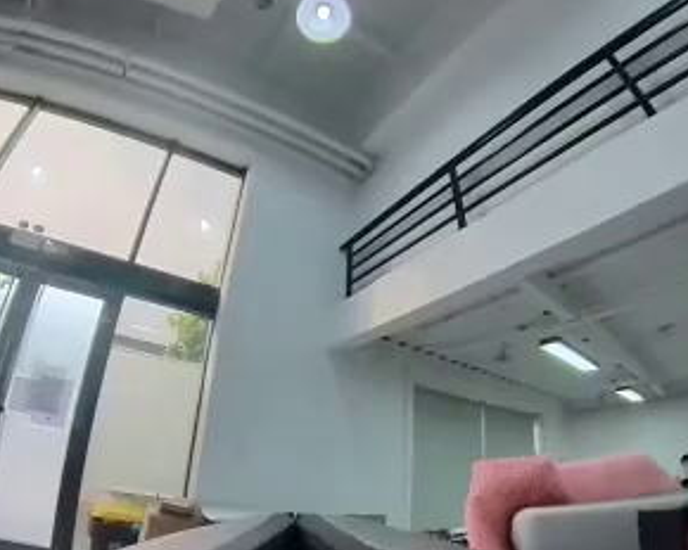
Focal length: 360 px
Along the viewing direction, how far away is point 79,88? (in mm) 3147 millimeters
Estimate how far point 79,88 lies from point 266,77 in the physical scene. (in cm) 235.6 centimeters
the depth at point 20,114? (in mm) 2964 millimeters
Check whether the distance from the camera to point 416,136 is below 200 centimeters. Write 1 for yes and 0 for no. 0
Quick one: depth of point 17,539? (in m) 1.587 meters
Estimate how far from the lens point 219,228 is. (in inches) 152.0 inches
